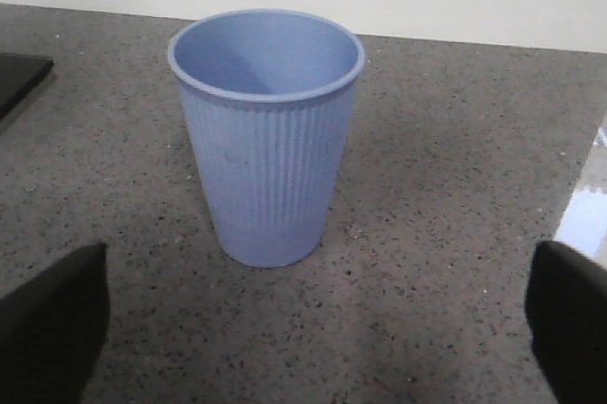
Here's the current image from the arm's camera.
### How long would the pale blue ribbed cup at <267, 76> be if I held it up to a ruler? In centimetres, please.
12 centimetres

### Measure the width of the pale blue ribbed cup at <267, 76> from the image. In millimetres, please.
69 millimetres

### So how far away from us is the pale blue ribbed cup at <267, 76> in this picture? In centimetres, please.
28 centimetres

